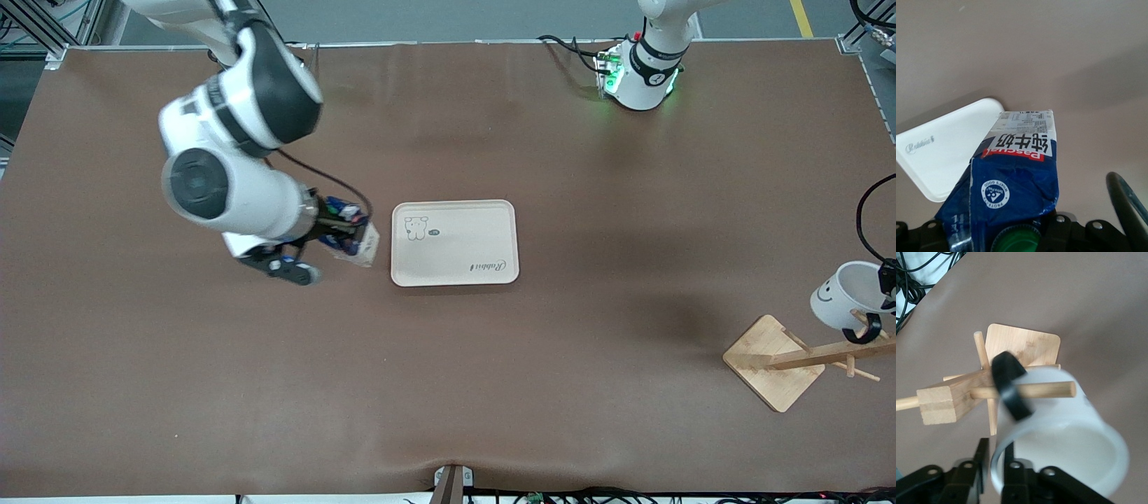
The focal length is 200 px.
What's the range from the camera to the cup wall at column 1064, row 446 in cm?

Approximately 19.8 centimetres

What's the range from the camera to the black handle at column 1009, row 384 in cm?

Approximately 12.7 centimetres

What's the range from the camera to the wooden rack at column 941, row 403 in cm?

Approximately 12.7 centimetres

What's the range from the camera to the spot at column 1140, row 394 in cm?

Approximately 43.3 centimetres

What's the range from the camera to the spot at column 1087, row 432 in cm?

Approximately 18.9 centimetres

